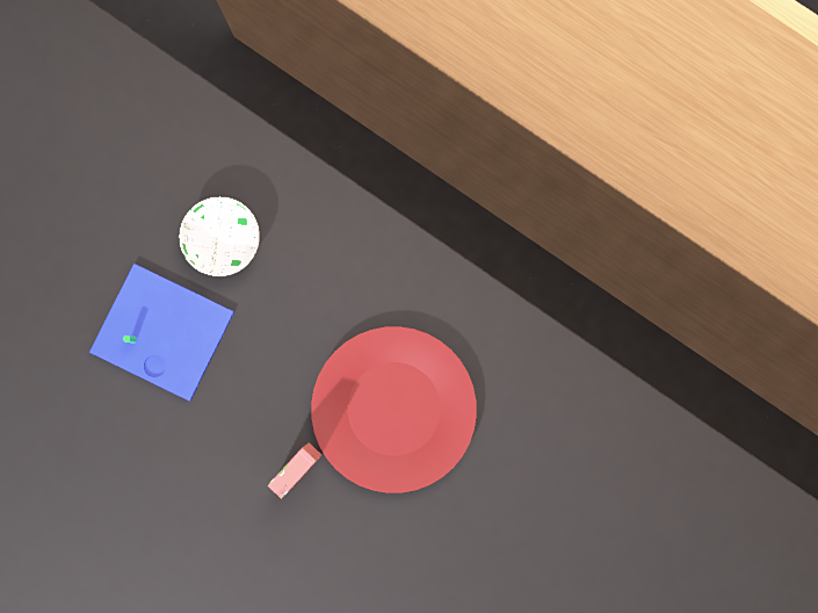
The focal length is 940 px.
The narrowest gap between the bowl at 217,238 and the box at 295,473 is 22.2cm.
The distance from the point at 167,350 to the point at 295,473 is 22.7cm.
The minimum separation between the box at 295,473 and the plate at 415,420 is 0.4cm.
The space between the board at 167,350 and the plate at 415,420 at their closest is 12.8cm.
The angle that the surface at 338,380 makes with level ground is 17 degrees.
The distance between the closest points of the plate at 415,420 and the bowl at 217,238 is 14.8cm.
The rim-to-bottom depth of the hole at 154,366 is 0.4cm.
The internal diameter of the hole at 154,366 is 2.7cm.
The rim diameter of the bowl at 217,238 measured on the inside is 9.3cm.
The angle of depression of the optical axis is 86 degrees.
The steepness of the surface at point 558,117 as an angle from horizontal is 90 degrees.
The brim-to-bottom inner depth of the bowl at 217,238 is 3.1cm.
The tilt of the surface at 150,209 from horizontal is 0 degrees.
